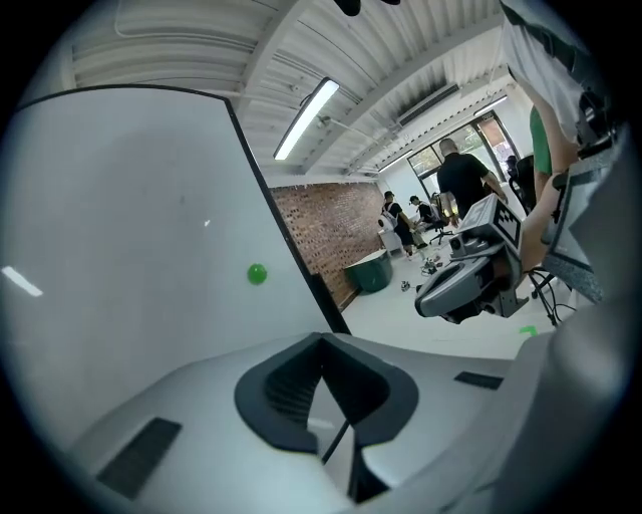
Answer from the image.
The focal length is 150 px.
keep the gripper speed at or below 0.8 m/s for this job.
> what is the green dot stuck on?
it's on the large white board.
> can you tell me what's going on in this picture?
a dark gripper points toward a big white board in a bright workshop-like room, with several people and some equipment in the background.
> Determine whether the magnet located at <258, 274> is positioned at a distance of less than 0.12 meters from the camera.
No
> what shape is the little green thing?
it's round.
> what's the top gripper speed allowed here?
the top gripper speed is 0.8 m/s.
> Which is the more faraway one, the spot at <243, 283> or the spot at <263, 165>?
The spot at <263, 165>, I'd say.
